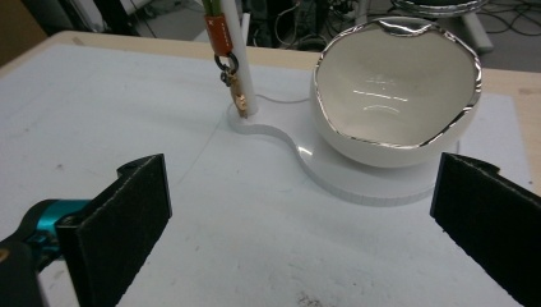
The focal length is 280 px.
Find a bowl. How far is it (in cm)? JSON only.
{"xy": [394, 82], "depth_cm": 28.3}
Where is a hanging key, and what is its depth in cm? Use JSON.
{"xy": [231, 79], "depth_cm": 28.5}
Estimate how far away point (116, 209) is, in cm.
6.4
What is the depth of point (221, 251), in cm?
24.4
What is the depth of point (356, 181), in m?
0.259
